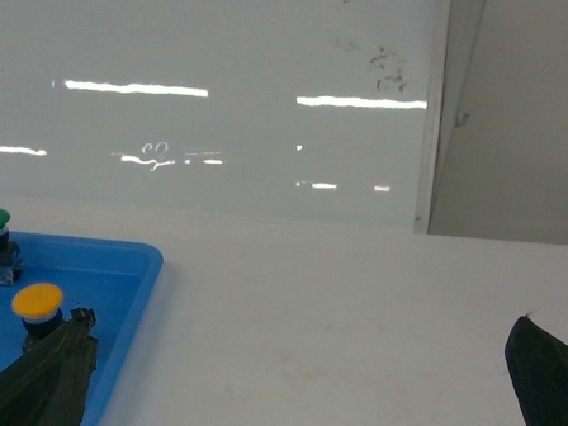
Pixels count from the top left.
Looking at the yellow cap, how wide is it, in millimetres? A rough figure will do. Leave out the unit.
35

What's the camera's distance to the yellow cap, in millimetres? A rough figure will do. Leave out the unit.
402

